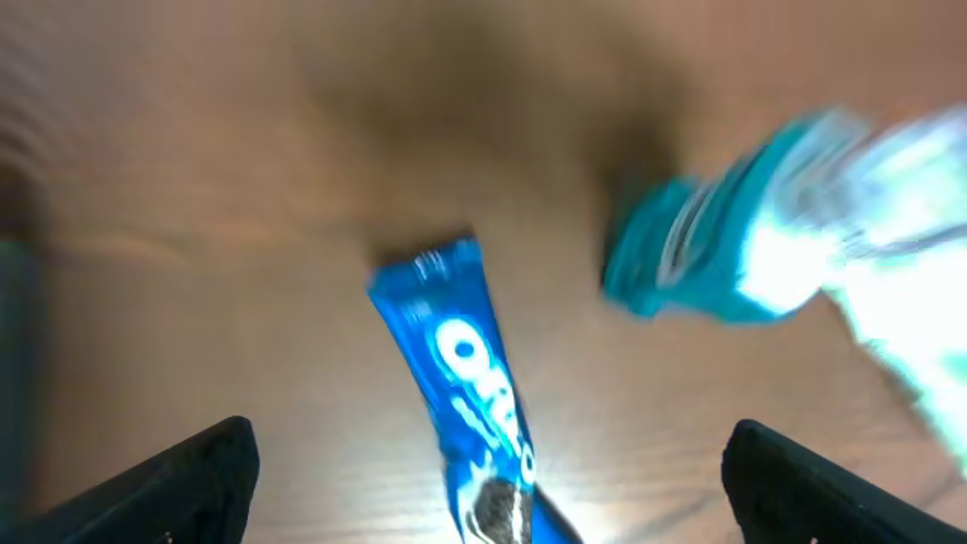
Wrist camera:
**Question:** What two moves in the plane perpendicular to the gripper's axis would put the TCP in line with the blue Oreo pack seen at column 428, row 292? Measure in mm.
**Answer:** It's 30 millimetres left and 48 millimetres down.

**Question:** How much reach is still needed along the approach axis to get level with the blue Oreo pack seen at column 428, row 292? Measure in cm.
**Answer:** 15.2 centimetres.

